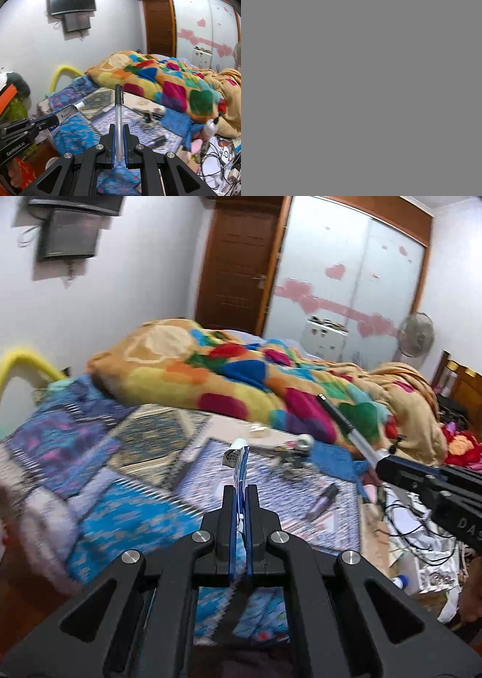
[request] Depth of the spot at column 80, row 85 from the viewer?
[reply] 70.2 cm
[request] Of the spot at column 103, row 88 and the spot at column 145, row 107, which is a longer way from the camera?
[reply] the spot at column 103, row 88
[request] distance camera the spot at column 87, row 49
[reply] 134.9 cm
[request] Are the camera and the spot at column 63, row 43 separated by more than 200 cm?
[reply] no
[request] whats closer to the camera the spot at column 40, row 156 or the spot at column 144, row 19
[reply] the spot at column 40, row 156
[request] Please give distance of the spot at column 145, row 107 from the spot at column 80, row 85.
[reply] 50.7 cm
